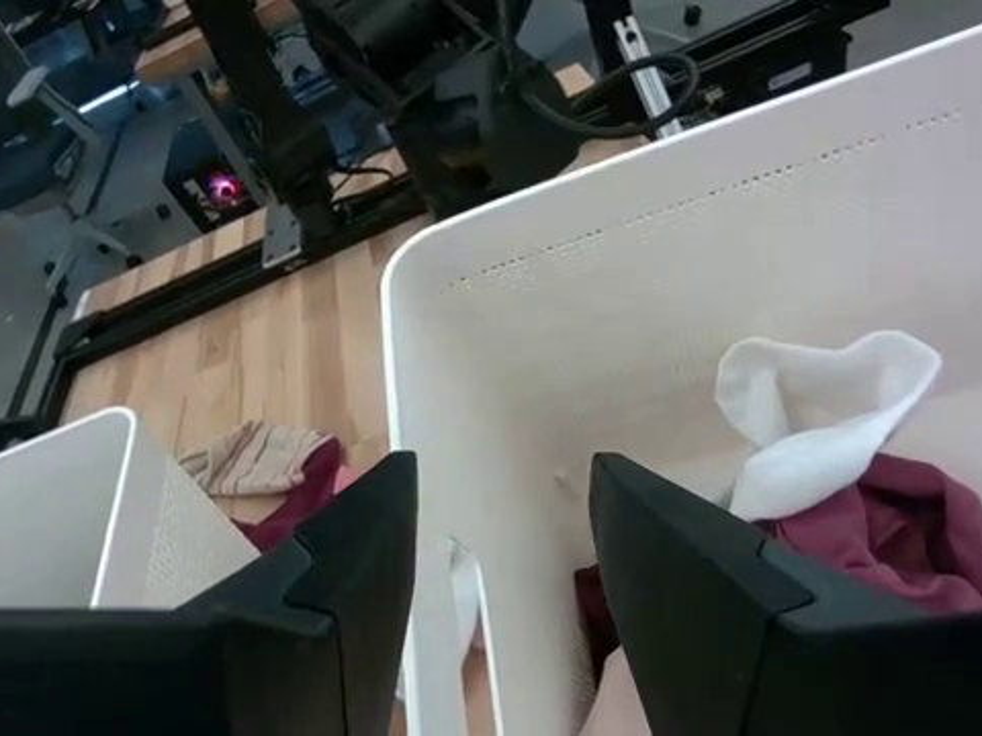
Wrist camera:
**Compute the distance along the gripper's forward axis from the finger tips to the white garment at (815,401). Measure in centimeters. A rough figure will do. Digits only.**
17

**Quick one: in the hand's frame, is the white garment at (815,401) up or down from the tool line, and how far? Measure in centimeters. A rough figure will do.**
6 down

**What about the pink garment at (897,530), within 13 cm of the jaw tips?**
no

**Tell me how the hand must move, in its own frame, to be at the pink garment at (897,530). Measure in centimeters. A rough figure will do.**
14 right; 7 down; 9 forward

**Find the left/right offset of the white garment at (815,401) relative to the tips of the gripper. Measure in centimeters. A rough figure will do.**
15 right

